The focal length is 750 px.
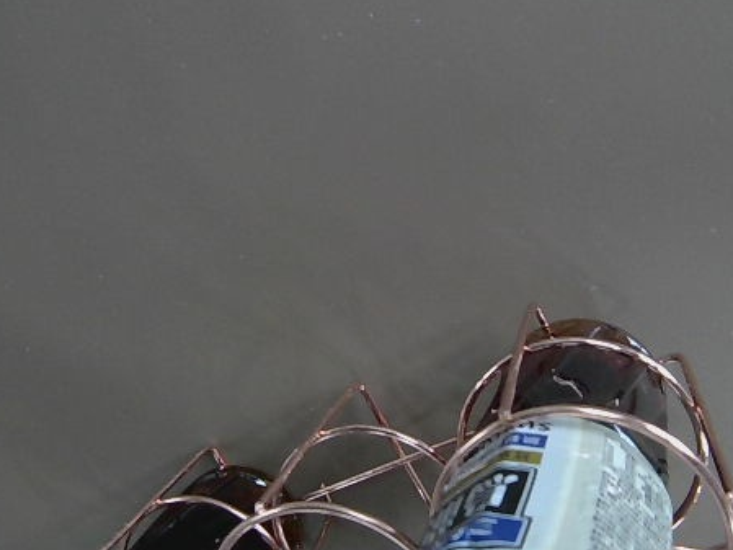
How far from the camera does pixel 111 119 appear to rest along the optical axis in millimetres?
324

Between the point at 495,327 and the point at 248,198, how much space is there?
0.407 ft

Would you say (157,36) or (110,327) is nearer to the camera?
(157,36)

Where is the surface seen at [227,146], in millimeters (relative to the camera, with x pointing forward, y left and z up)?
(323, 59, 55)

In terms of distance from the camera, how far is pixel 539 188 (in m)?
0.317

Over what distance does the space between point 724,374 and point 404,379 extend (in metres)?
0.144

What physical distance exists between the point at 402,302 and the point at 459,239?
1.55 inches

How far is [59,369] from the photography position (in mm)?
370

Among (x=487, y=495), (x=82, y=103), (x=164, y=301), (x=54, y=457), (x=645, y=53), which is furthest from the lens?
(x=54, y=457)

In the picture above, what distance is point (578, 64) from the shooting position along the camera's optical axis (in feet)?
0.978

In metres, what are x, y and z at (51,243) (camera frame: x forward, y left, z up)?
(0.347, 0.144, 0.014)

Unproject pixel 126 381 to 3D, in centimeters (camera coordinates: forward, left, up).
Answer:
(36.9, 11.7, -5.2)

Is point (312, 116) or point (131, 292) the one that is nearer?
point (312, 116)

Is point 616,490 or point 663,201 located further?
point 663,201

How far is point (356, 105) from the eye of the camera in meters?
0.312

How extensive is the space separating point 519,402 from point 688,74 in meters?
0.149

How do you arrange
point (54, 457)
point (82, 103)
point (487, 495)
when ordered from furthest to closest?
point (54, 457), point (82, 103), point (487, 495)

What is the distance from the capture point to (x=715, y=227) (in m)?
0.315

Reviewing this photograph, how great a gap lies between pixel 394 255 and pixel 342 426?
0.092m

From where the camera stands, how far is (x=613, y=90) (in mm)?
300

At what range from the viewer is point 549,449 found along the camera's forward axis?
0.645 feet

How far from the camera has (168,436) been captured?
378 millimetres

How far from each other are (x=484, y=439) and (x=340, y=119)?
0.517 ft
